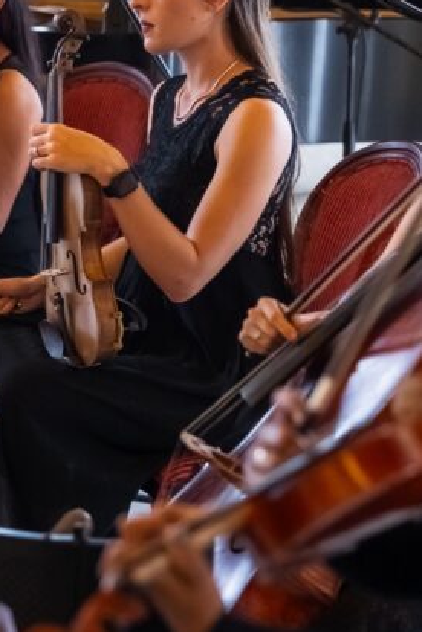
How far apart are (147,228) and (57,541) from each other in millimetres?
748

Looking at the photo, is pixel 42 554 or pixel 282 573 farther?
pixel 42 554

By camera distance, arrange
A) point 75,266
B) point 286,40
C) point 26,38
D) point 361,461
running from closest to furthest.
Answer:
1. point 361,461
2. point 75,266
3. point 26,38
4. point 286,40

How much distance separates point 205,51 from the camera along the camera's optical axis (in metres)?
2.67

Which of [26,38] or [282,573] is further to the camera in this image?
[26,38]

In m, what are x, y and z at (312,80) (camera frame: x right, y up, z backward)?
(0.25, 0.58, -4.33)

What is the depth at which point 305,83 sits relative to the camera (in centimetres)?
432

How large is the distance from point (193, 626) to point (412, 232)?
1.88ft

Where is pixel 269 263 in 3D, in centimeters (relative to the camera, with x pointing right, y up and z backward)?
(9, 8, -263)

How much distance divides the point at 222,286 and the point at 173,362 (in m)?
0.15

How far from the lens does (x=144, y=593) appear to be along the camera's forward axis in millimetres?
1194

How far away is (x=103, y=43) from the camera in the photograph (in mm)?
3586

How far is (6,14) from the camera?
3231mm

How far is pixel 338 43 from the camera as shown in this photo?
14.3 ft

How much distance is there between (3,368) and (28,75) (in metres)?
0.74

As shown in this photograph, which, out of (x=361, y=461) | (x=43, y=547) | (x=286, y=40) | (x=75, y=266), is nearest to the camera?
(x=361, y=461)

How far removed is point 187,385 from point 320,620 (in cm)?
57

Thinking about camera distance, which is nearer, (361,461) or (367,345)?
(361,461)

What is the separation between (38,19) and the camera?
3871 mm

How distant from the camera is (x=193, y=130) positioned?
2640 mm

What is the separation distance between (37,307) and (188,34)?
59cm

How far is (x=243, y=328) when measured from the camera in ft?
7.38

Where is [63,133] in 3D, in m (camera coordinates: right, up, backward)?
(-0.21, 0.26, -2.46)
